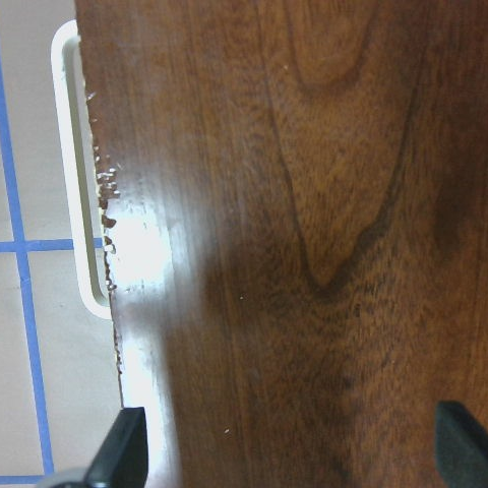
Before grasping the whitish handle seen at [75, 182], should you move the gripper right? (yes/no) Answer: no
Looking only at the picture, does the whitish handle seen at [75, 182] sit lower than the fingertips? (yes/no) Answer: no
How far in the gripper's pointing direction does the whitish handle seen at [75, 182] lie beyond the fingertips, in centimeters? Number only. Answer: 15.1
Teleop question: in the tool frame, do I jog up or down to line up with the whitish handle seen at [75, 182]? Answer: up
